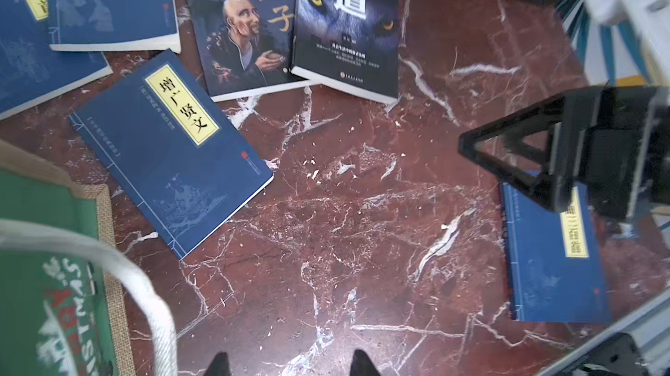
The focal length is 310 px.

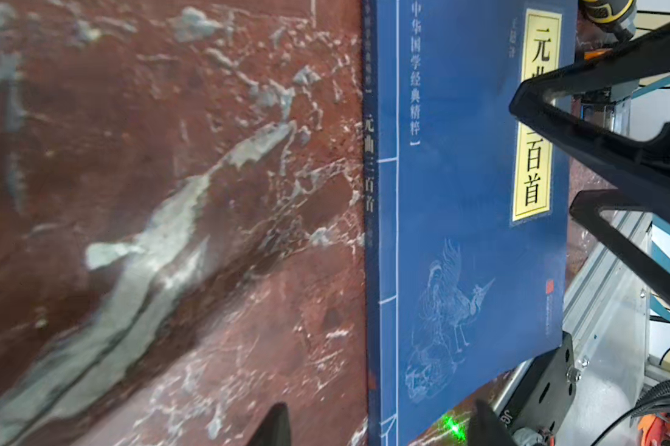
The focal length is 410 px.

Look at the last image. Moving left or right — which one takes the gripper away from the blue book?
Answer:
Left
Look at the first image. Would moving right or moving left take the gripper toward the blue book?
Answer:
Left
